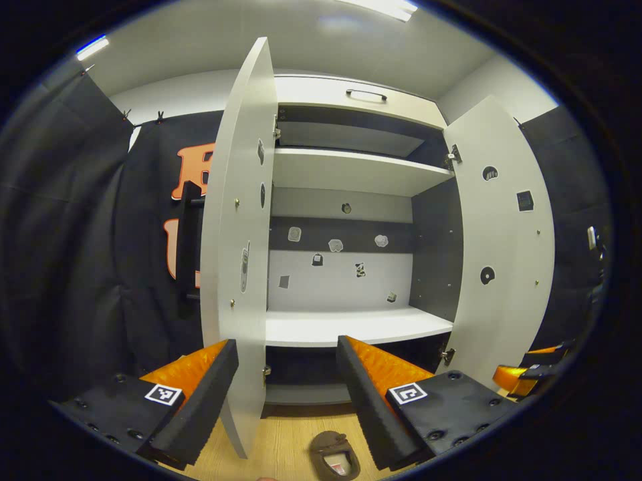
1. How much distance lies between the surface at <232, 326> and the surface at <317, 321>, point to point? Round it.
They're about 44 cm apart.
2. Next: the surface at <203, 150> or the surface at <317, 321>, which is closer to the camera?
The surface at <317, 321> sits closer.
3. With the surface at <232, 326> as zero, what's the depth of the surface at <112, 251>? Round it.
The surface at <112, 251> is farther by 46 cm.
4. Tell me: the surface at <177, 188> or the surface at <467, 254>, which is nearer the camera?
I'd say the surface at <467, 254>.
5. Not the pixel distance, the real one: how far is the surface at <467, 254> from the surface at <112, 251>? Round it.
Best guess: 135 cm.
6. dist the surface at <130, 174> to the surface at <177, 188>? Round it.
~34 cm
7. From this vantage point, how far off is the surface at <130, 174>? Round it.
Looks like 72 cm.
